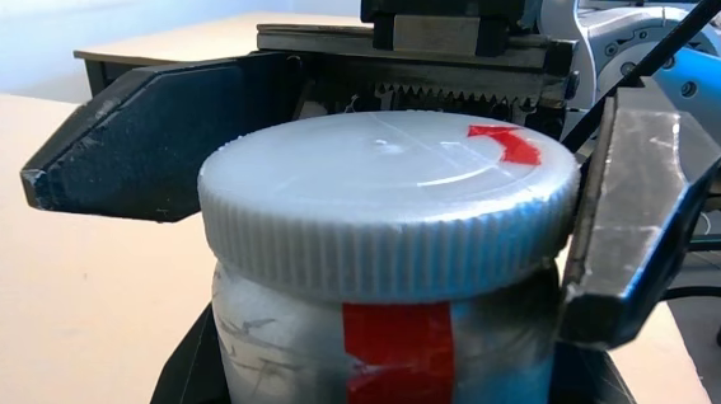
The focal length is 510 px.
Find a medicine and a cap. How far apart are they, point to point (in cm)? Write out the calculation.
Medicine: at (384, 244), depth ≈ 7.0 cm
Cap: at (410, 206), depth ≈ 7.2 cm
Offset in the image plane ≈ 0.7 cm
Depth offset = 7.2 - 7.0 = 0.2 cm
Total distance = √(offset in the image plane² + depth offset²) = √(0.7² + 0.2²) = 0.7 cm
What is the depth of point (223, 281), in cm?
8.8
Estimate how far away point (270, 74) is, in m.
0.150
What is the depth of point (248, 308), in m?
0.082
